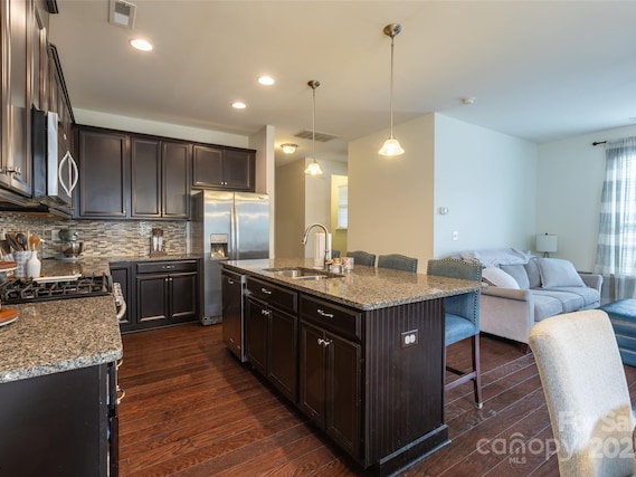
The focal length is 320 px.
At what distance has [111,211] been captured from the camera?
3.99m

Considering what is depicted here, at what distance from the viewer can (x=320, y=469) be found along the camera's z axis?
1.70 m

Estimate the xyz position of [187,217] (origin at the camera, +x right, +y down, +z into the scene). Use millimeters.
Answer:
(-1842, -299, 4493)

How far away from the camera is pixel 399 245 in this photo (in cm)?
457

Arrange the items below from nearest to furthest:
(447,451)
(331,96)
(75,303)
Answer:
(75,303) → (447,451) → (331,96)

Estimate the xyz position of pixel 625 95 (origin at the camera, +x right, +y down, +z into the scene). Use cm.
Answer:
(343, -160, 359)

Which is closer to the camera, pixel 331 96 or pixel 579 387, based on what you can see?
pixel 579 387

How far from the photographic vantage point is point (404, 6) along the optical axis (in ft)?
7.13

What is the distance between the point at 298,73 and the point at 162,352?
3118 mm

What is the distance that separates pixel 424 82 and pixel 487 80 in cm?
64

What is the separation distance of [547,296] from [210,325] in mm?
4190

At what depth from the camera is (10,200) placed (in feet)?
4.26

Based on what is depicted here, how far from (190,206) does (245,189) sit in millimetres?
848

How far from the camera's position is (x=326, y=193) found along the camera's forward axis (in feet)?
23.9

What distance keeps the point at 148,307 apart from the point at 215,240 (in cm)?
115

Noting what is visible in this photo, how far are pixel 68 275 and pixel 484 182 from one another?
5087 mm

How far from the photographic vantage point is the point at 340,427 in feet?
5.68

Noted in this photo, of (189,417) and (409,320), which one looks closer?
(409,320)

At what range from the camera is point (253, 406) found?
2304 millimetres

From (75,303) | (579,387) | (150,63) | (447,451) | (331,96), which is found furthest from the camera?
(331,96)

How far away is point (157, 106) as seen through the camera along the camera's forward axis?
3.95 m

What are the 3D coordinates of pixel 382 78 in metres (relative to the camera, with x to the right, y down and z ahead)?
(0.64, -1.59, 3.20)

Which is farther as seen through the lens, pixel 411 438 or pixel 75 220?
pixel 75 220
